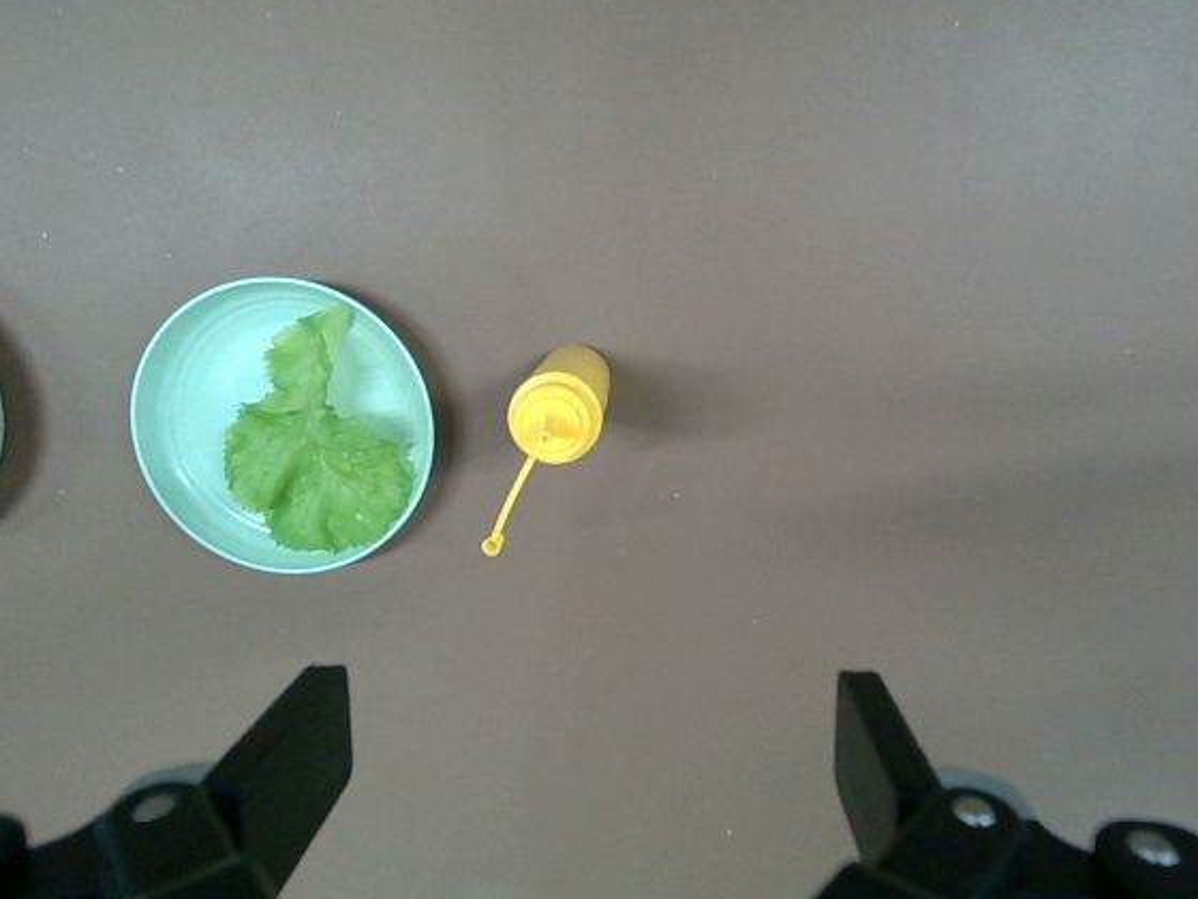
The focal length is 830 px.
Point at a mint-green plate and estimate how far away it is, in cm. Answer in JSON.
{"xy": [202, 369], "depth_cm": 55.0}
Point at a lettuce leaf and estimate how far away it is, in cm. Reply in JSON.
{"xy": [330, 482], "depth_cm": 55.6}
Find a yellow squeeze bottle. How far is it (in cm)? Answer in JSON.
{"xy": [557, 407], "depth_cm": 41.2}
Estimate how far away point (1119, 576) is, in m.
0.58
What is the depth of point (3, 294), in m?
0.55
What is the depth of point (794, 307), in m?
0.55
